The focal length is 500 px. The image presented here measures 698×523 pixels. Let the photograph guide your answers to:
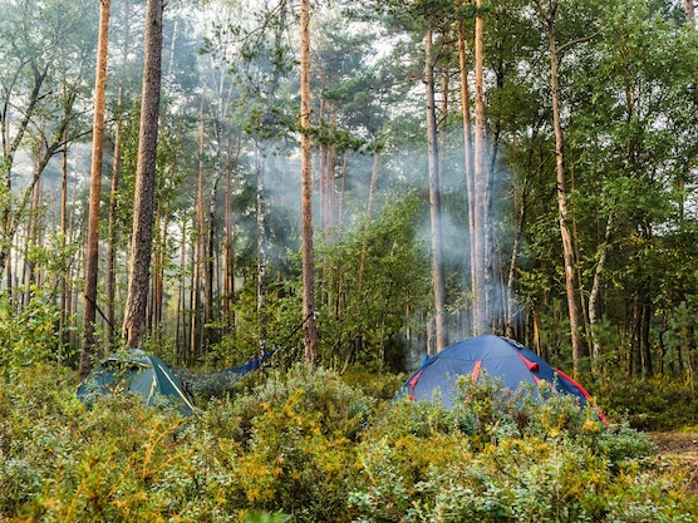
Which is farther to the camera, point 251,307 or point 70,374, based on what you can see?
point 251,307

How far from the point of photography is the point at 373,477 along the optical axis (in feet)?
8.25

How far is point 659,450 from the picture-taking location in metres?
6.39

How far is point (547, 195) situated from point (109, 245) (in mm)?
13575

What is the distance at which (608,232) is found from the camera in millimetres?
12257

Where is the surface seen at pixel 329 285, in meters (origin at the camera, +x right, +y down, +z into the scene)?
(-0.53, 0.64, 13.35)

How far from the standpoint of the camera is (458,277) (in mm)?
21454

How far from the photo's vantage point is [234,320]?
20.0 m

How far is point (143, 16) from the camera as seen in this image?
18868mm

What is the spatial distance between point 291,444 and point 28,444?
1563mm

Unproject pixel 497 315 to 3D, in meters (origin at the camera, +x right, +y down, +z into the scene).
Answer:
(4.66, 1.69, 15.83)

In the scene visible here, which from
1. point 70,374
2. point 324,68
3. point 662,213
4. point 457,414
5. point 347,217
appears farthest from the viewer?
point 347,217

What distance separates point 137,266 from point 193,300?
741 inches

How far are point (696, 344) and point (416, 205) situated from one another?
7741 millimetres

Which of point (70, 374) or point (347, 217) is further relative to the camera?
point (347, 217)

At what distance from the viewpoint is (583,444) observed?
3.73m

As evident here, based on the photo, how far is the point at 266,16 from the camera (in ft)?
31.0

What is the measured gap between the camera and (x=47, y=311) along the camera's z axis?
19.4ft

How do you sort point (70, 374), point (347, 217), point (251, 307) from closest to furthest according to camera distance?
point (70, 374) < point (251, 307) < point (347, 217)

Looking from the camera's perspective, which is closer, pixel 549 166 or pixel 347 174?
pixel 549 166

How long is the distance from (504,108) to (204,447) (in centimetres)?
1348

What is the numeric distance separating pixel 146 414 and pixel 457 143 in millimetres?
16204

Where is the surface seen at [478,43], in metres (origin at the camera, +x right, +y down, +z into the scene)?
(2.86, -4.82, 11.11)
